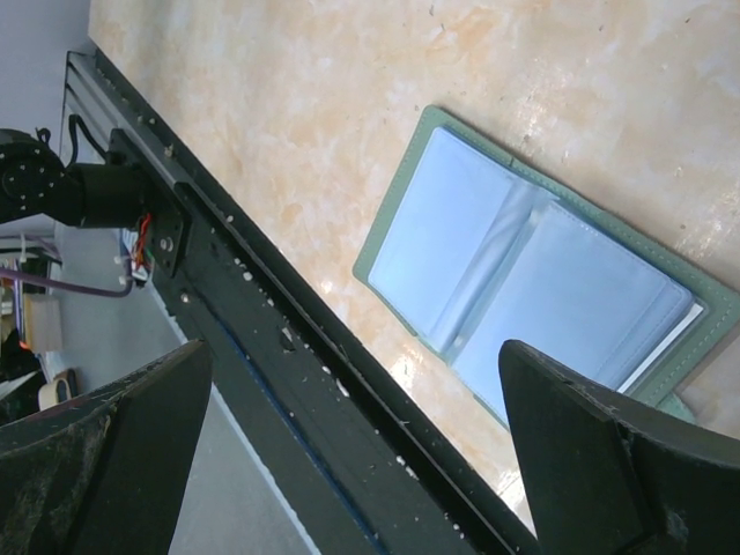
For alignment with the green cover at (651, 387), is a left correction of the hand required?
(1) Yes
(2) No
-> 2
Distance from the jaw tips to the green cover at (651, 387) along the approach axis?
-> 0.7 cm.
